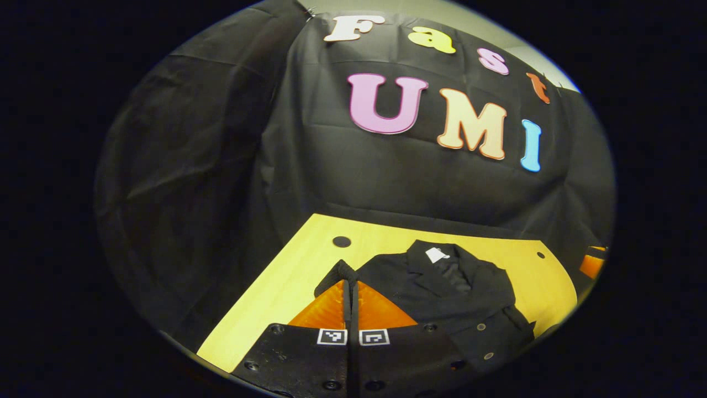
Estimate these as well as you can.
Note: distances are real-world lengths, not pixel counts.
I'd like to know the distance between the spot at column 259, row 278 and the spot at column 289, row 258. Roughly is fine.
9 centimetres.
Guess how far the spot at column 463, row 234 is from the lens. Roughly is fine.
70 centimetres.
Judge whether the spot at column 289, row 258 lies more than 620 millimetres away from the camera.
No.
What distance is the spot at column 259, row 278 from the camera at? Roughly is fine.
28 centimetres.
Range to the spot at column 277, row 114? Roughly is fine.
64 centimetres.
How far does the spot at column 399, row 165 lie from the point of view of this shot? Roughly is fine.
64 centimetres.
